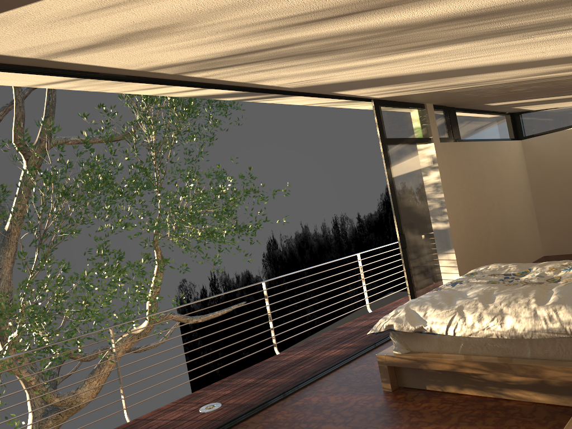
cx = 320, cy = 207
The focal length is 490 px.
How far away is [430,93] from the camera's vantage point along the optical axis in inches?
205

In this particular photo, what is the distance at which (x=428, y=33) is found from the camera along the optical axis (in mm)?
2698

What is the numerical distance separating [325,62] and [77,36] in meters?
1.53

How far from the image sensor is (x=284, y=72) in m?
3.54

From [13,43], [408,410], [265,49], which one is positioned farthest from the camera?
[408,410]

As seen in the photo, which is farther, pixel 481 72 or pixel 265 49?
pixel 481 72

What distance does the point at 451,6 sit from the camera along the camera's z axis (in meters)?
2.24

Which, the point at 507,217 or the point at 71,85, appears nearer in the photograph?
the point at 71,85

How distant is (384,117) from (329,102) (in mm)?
628

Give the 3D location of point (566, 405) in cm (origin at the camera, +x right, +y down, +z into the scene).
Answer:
(141, 114, 284)

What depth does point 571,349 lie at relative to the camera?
279cm

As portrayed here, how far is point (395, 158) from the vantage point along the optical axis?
5478 mm

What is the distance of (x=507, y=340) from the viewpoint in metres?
3.03

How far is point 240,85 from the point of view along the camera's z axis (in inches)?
155

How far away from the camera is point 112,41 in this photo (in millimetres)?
2433

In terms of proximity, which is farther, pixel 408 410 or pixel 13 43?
pixel 408 410

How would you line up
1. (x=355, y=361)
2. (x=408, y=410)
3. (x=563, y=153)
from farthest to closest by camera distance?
(x=563, y=153) → (x=355, y=361) → (x=408, y=410)

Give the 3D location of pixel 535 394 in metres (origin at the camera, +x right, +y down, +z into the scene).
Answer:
(1.28, 1.12, 2.95)

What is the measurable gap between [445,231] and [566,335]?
330 cm

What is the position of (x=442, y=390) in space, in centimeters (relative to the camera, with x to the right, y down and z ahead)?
(83, 125, 337)

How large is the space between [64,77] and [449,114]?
4.86m

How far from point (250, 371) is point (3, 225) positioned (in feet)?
29.2

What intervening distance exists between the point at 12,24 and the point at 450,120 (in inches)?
217
